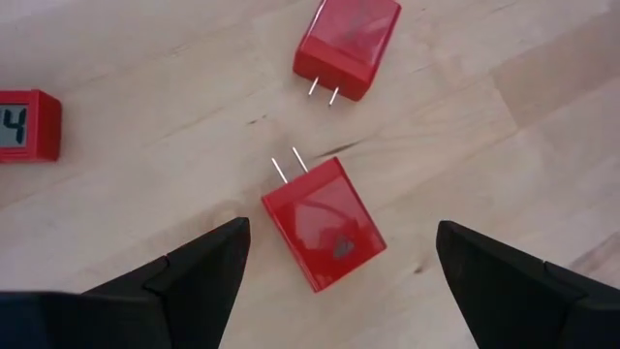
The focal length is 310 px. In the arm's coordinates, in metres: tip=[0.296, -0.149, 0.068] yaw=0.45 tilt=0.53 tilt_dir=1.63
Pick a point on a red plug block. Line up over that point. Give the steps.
Red plug block: at (323, 223)
Where the gripper would land: (312, 228)
Error right in the picture ≈ 0.005 m
Error up in the picture ≈ 0.003 m
Picture right, in the arm's axes = (cos(yaw), sin(yaw)) = (cos(0.45), sin(0.45)) = (0.900, 0.435)
Picture up, in the arm's axes = (-sin(yaw), cos(yaw)) = (-0.435, 0.900)
Move = error right × picture right + error up × picture up = 0.005 × (0.900, 0.435) + 0.003 × (-0.435, 0.900) = (0.003, 0.005) m
Target = tip + move = (0.296, -0.149) + (0.003, 0.005) = (0.299, -0.144) m
Length of the move = √(0.003² + 0.005²) = 0.006 m
Lined up to begin with (within 0.02 m)? 0.006 < 0.02, so yes
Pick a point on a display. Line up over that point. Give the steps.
Display: at (27, 123)
Where the gripper would land: (312, 228)
Error right in the picture ≈ -0.140 m
Error up in the picture ≈ 0.052 m
Picture right, in the arm's axes = (cos(yaw), sin(yaw)) = (cos(0.45), sin(0.45)) = (0.900, 0.435)
Picture up, in the arm's axes = (-sin(yaw), cos(yaw)) = (-0.435, 0.900)
Move = error right × picture right + error up × picture up = -0.140 × (0.900, 0.435) + 0.052 × (-0.435, 0.900) = (-0.149, -0.014) m
Target = tip + move = (0.296, -0.149) + (-0.149, -0.014) = (0.147, -0.163) m
Length of the move = √((-0.149)² + (-0.014)²) = 0.150 m
Lined up to begin with (within 0.02 m)? 0.150 ≥ 0.02, so no
